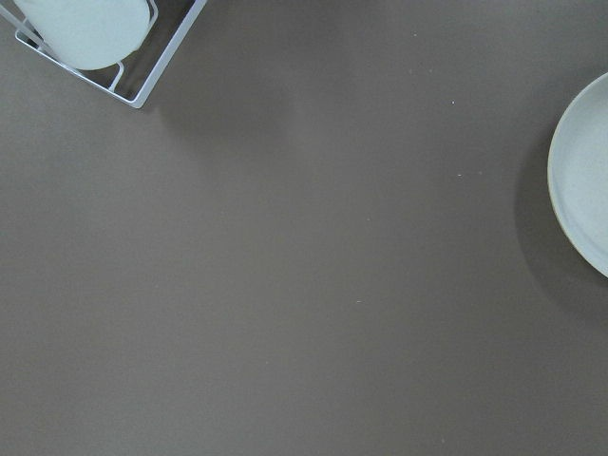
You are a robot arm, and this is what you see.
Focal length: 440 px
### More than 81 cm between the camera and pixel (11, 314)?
no

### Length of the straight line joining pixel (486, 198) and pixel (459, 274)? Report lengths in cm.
7.1

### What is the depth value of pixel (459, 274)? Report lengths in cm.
37.8

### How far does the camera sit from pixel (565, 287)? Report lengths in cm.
37.4

